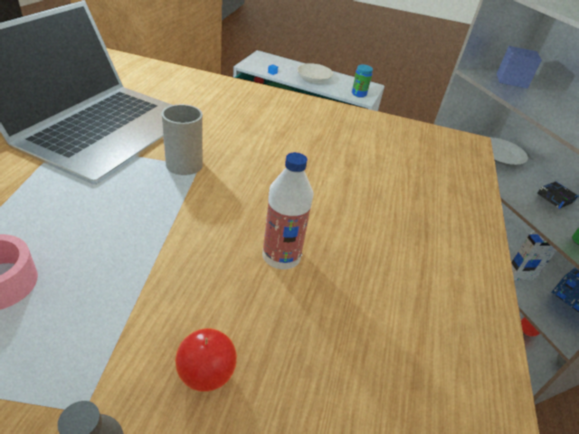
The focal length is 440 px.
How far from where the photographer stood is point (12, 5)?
2330 millimetres

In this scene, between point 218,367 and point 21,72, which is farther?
point 21,72

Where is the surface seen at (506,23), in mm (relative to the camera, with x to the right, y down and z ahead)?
(646, -576, 1322)

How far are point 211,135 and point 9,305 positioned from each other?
20.77 inches

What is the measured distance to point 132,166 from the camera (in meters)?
0.857

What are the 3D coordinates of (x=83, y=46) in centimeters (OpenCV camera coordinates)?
(-45.4, -37.6, 97.8)

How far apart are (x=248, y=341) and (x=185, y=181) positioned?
14.50 inches

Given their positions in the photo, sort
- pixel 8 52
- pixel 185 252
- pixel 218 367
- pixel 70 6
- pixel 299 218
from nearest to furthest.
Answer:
pixel 218 367
pixel 299 218
pixel 185 252
pixel 8 52
pixel 70 6

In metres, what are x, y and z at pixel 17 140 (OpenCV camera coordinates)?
(-0.526, -0.148, 0.857)

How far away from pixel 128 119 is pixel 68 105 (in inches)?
5.12

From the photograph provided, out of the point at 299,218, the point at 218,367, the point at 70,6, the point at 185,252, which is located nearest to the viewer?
the point at 218,367

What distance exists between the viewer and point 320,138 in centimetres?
102.2

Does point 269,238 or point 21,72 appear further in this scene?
point 21,72

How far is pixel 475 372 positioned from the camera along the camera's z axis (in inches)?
23.70

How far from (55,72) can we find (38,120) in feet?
0.367

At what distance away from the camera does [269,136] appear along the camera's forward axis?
3.284ft

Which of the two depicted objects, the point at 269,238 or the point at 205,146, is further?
the point at 205,146

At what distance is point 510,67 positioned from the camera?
1.288 meters

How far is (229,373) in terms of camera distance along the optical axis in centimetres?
51.6

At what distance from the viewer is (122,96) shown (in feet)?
3.394

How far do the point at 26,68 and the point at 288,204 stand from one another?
63.9 cm

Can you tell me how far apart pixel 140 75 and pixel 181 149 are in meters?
0.459

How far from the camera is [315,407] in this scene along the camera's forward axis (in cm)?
53.9
